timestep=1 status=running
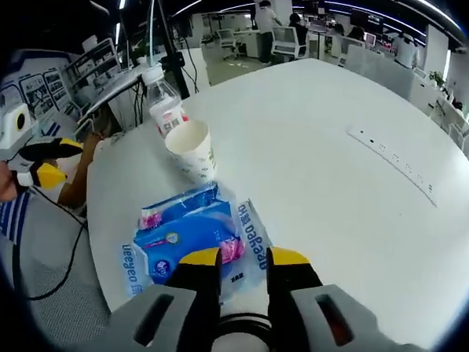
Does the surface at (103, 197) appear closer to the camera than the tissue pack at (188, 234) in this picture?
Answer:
No.
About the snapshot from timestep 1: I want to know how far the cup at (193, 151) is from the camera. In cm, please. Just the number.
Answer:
20.0
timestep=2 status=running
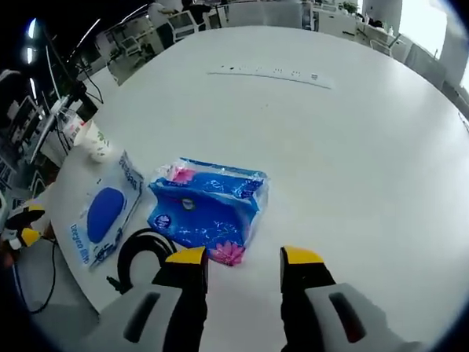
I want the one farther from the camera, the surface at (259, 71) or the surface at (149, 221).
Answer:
surface at (259, 71)
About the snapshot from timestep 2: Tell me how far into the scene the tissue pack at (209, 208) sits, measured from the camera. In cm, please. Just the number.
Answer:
17.7
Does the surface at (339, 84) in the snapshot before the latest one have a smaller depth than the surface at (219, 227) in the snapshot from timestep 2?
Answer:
No.
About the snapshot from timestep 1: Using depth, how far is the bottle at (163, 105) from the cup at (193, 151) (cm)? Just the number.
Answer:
9.1
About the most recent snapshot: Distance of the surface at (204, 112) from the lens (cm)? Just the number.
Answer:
27.7
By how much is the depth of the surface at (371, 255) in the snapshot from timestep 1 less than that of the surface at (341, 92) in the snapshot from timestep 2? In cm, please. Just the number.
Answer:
11.0
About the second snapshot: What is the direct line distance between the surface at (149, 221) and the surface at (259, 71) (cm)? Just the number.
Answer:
36.5
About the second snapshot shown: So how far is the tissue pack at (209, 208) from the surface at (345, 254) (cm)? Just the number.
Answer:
16.3
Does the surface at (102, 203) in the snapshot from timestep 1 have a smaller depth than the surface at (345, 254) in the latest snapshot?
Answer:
No.
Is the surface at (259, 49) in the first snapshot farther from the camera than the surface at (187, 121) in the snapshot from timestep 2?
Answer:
Yes.
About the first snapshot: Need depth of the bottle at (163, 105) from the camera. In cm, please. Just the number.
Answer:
21.2
